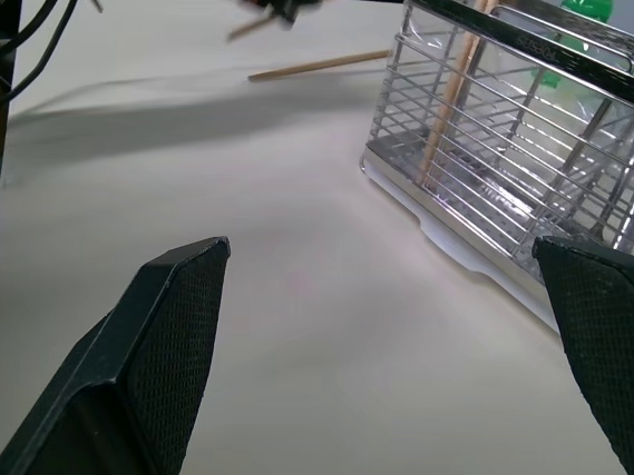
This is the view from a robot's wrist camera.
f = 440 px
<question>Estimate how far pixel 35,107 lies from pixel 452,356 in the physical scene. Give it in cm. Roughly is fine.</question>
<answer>36 cm.</answer>
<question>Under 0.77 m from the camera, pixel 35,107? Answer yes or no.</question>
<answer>Yes.</answer>
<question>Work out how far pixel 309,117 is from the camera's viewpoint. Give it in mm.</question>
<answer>420 mm.</answer>
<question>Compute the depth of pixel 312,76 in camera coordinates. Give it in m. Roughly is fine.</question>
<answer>0.50 m.</answer>
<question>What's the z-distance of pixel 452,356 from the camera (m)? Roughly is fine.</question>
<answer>0.24 m.</answer>
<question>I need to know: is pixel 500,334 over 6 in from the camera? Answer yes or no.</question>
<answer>Yes.</answer>
